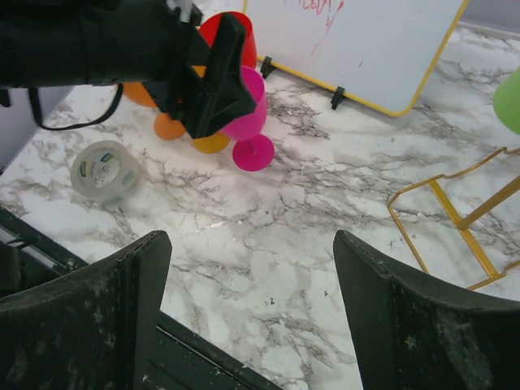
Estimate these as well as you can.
the depth at the marble at (253, 284)? In meters, please. Just the number.
=> 0.479
